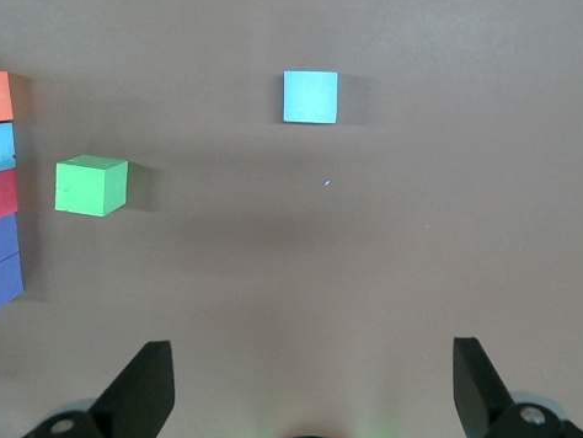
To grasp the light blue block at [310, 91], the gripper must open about 6.0cm.
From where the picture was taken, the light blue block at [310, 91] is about 55.0cm away.
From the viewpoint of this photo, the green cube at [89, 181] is 57.2cm away.
